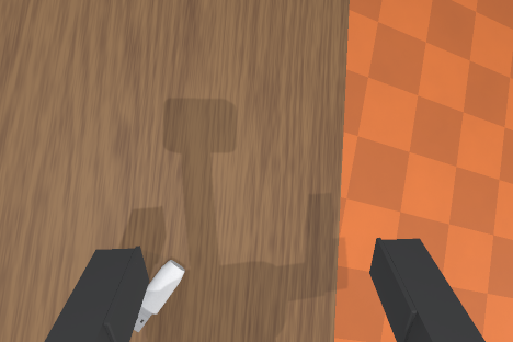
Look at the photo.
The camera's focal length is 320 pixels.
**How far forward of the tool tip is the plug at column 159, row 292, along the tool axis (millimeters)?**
Looks like 32 mm.

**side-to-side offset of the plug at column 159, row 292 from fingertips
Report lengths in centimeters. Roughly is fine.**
5 cm to the left to line up with the plug at column 159, row 292.

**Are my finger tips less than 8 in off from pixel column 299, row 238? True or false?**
True.

